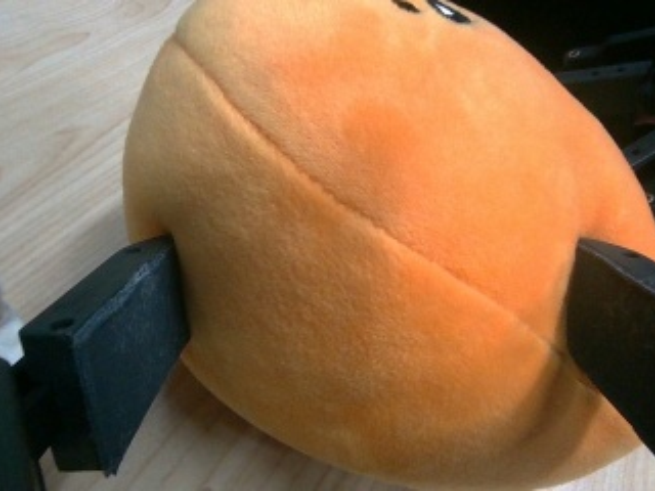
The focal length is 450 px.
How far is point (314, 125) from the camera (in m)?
0.075
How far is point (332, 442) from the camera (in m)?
0.085
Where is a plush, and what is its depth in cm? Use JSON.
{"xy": [379, 185], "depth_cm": 7.4}
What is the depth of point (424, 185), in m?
0.077
